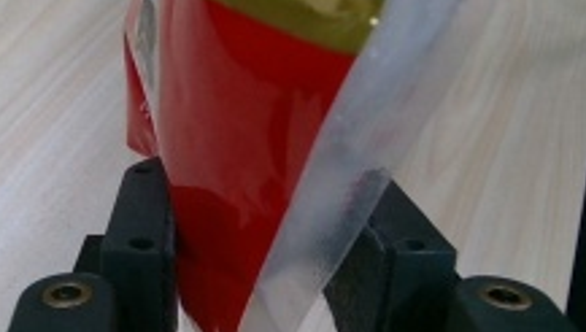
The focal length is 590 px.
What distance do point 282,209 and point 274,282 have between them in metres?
0.013

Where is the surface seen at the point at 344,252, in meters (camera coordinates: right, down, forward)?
(0.007, 0.012, 0.084)

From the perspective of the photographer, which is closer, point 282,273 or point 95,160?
point 282,273

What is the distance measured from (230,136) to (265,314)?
2.8 cm

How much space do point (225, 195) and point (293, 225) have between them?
10mm

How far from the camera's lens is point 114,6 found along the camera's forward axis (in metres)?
0.274

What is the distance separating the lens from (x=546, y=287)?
243 mm

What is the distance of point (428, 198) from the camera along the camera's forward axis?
0.831 feet

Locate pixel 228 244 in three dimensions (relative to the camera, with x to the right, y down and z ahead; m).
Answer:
(-0.009, 0.011, 0.083)

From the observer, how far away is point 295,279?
0.274 ft

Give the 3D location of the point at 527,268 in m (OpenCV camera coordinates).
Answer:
(0.093, 0.042, 0.246)

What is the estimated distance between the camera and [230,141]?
0.074 m

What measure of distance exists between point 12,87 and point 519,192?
0.724 feet

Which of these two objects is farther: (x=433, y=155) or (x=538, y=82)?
(x=538, y=82)

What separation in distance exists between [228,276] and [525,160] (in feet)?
0.754

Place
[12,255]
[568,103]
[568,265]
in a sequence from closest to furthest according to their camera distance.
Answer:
[12,255] → [568,265] → [568,103]

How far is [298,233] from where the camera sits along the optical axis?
79mm

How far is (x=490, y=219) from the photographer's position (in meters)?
0.256

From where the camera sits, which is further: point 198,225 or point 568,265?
point 568,265

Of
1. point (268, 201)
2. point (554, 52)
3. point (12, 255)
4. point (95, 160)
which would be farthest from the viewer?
point (554, 52)

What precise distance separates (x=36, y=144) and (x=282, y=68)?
171 millimetres

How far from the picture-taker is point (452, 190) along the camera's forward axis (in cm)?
26.0

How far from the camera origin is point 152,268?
7.7 centimetres
